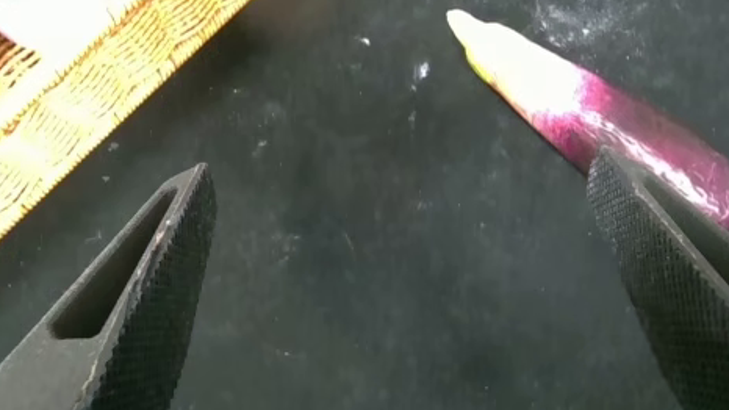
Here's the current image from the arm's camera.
Say how far the surface at (11, 50) is from the surface at (244, 346).
19.8 cm.
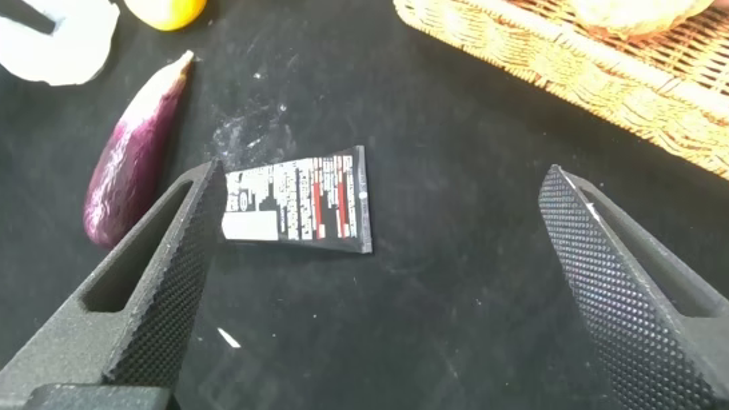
Say how far the surface at (370, 92) is from the surface at (710, 36).
21.0 cm.
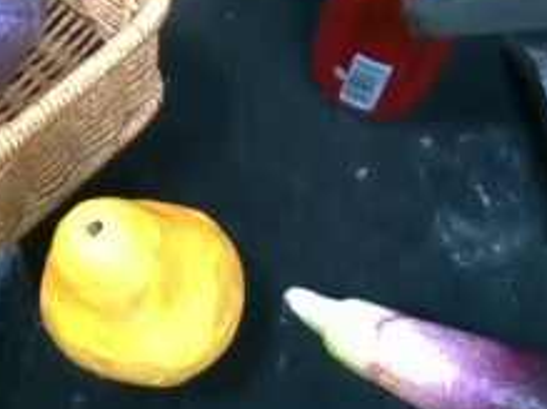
Say how far the surface at (183, 21) is from the surface at (148, 128).
6.1 cm.
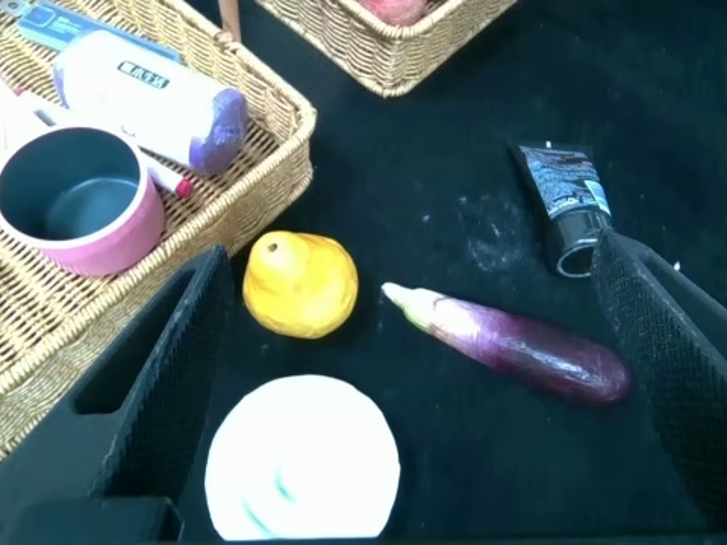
Say how far the surface at (476, 445) is from the surface at (243, 492).
14.8 cm.
